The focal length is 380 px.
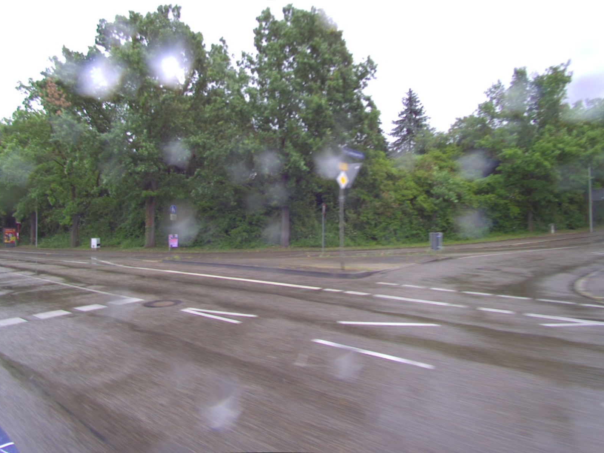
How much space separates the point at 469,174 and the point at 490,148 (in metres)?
3.50

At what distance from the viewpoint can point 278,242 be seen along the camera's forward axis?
26.7m

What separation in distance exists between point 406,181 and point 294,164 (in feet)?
38.7

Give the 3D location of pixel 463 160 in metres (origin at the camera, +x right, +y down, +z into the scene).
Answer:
(14.09, -5.65, 34.22)

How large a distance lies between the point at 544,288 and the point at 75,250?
36.3 m

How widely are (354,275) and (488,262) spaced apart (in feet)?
24.2

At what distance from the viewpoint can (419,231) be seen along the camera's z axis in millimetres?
28398

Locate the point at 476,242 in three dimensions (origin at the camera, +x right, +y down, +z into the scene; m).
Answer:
(12.42, 1.12, 27.97)

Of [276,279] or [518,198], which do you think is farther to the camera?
[518,198]

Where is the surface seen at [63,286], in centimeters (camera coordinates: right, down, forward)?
(-697, 171, 1054)

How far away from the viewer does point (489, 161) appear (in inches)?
1426

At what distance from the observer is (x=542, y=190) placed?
31023 millimetres

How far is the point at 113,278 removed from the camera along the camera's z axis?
39.8 ft

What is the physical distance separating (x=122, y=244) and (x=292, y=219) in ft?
51.7

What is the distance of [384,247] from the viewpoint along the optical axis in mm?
26910

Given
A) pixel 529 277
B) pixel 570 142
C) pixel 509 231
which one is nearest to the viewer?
pixel 529 277

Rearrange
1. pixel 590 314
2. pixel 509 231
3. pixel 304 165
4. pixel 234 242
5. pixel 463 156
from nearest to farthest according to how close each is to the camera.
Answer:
pixel 590 314
pixel 304 165
pixel 234 242
pixel 509 231
pixel 463 156

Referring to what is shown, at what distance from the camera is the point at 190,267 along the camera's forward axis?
15.3 m

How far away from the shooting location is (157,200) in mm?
27889

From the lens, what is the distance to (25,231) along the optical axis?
1845 inches

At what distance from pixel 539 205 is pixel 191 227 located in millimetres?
30271

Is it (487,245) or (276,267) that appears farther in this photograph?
(487,245)

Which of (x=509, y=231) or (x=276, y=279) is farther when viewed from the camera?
(x=509, y=231)
